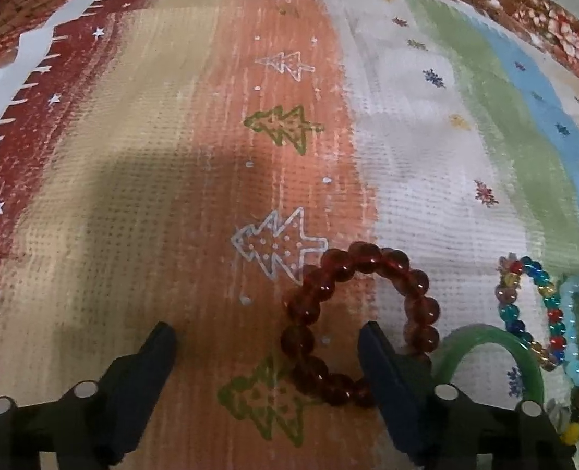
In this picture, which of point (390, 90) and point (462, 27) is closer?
point (390, 90)

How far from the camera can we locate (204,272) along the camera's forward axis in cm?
13.1

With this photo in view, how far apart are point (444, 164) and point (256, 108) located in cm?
12.0

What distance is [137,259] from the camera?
0.423ft

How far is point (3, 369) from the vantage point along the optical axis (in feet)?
0.301

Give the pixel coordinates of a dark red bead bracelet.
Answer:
[359,323]

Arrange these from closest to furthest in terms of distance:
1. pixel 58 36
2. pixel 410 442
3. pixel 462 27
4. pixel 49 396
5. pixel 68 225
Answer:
pixel 410 442, pixel 49 396, pixel 68 225, pixel 58 36, pixel 462 27

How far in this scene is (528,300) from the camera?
0.484 ft

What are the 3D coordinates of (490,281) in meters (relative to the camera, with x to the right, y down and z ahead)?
(0.110, 0.024, 0.149)

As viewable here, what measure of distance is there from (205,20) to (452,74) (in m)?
0.226

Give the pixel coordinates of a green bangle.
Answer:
(492, 362)

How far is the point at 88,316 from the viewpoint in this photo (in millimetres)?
114

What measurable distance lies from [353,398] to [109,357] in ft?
0.328

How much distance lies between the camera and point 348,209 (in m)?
0.155

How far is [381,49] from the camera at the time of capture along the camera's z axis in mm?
237

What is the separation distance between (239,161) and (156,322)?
0.088 meters

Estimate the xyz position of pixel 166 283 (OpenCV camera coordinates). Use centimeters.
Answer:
(-5.1, 2.0, 12.6)

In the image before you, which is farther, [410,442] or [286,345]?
[286,345]

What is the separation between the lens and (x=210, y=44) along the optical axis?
0.208 metres
